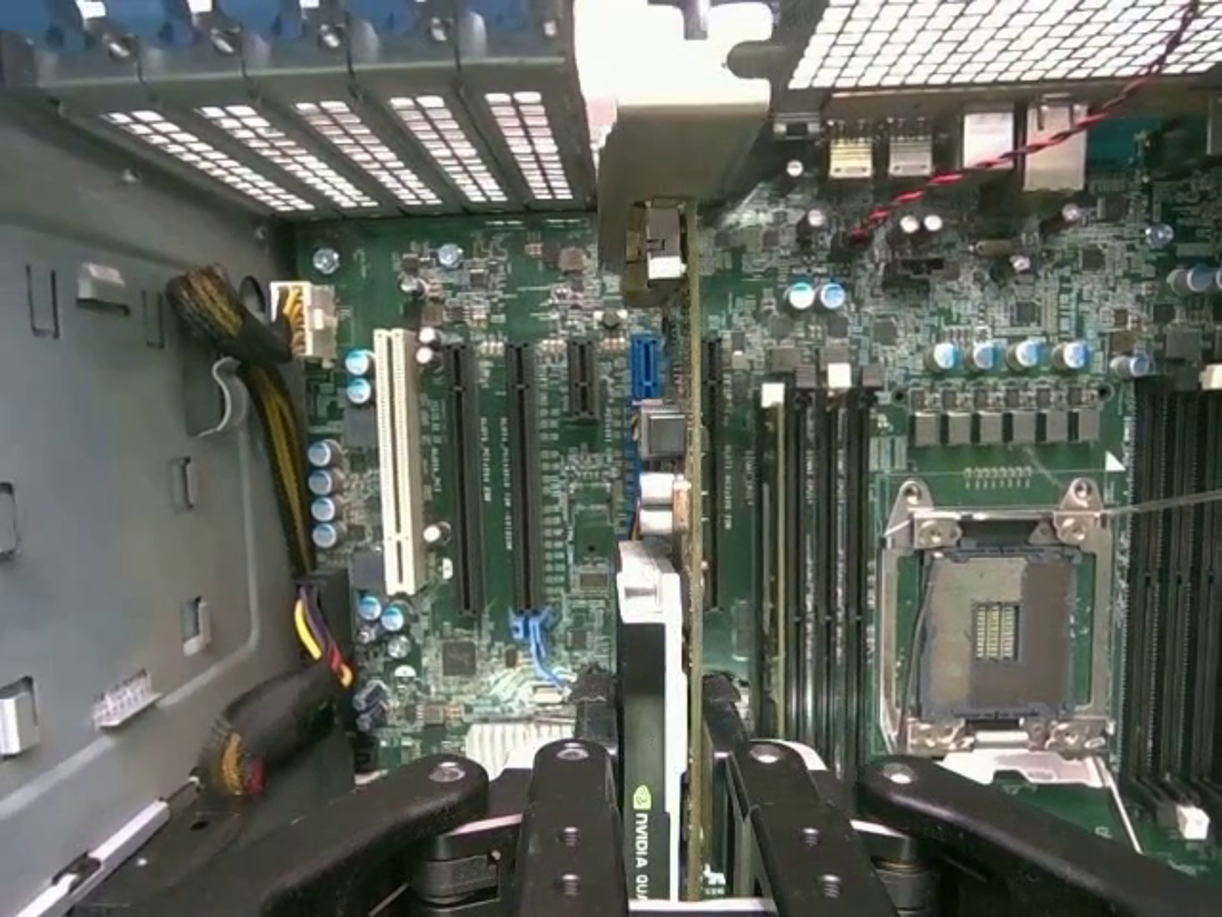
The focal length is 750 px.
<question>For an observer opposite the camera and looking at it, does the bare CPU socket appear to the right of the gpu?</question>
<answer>no</answer>
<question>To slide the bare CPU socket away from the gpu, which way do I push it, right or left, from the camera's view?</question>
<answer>right</answer>
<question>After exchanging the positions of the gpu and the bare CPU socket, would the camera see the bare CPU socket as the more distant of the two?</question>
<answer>no</answer>
